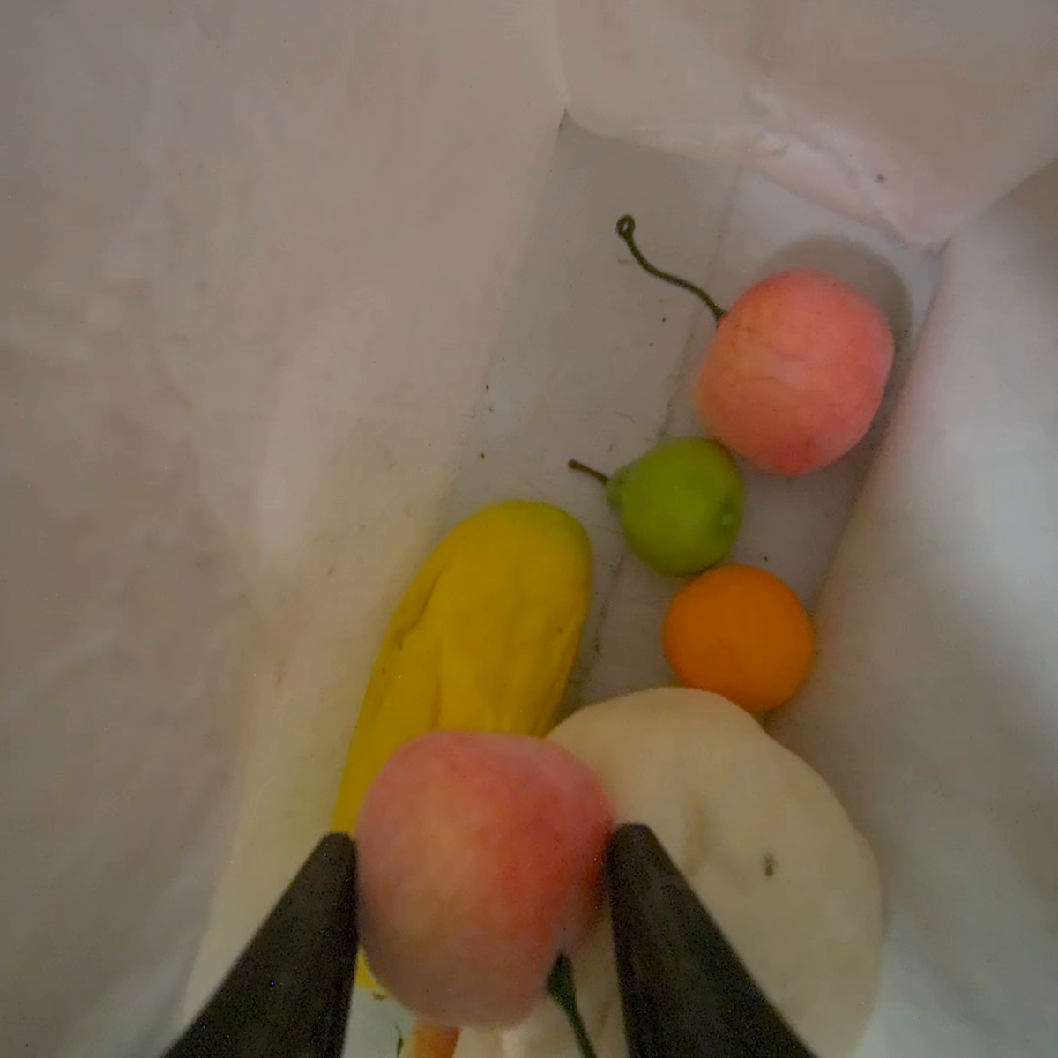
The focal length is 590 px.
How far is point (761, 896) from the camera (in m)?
0.103
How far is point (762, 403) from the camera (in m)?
0.138
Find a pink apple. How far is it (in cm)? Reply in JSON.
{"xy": [481, 906], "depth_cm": 7.7}
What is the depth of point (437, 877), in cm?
7.8
